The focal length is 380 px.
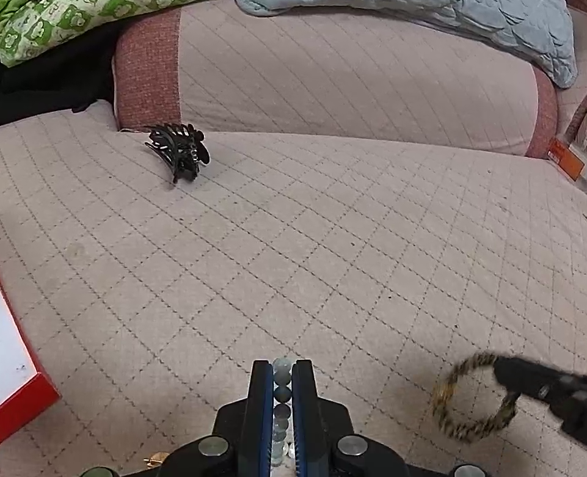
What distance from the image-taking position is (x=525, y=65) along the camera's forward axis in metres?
0.567

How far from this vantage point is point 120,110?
0.489 m

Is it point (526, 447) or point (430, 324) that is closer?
point (526, 447)

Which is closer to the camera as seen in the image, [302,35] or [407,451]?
[407,451]

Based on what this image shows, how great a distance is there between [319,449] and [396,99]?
0.549 meters

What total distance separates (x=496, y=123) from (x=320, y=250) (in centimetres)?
47.4

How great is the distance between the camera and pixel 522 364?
0.562 feet

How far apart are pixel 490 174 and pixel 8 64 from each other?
29.57 inches

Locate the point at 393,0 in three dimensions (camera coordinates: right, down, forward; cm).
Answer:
(14.8, -35.6, 46.4)

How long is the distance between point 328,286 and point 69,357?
205mm

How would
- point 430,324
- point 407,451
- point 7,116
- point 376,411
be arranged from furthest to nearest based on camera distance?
point 7,116, point 430,324, point 376,411, point 407,451

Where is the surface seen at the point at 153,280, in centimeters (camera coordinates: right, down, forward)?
(-10.9, 3.1, 27.7)

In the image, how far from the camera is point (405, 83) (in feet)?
1.711

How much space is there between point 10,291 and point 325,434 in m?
0.290

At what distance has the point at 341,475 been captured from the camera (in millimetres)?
69

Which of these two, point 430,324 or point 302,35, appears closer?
point 430,324

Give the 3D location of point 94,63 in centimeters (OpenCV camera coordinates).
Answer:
(-29.3, -27.0, 46.4)

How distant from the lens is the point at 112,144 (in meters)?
0.433

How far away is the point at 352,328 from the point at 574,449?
0.727 ft

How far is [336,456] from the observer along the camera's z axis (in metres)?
0.071

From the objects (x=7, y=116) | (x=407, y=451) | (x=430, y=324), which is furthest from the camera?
(x=7, y=116)

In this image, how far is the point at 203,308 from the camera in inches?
10.46

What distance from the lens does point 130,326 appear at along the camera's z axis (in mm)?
243
